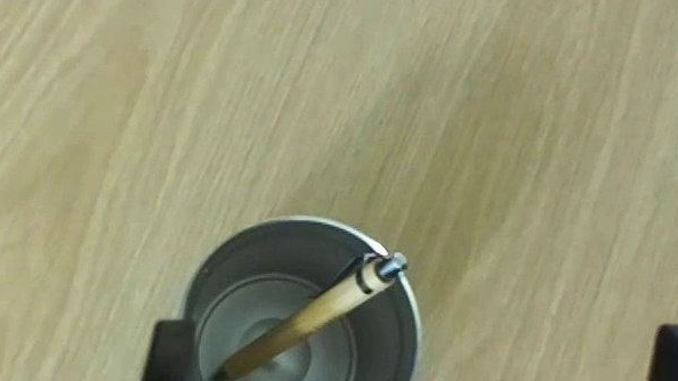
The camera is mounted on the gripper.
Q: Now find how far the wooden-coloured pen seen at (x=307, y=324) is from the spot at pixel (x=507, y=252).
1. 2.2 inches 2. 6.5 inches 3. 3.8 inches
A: 2
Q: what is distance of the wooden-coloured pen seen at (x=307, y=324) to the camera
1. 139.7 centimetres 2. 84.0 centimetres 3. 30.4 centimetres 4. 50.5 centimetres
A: 3
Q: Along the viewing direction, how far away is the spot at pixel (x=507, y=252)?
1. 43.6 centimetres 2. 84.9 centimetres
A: 1
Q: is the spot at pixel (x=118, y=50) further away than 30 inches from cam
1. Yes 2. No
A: 2
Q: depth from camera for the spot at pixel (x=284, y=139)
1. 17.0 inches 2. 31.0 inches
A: 1
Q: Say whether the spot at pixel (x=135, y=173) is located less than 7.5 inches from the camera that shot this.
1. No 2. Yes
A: 1
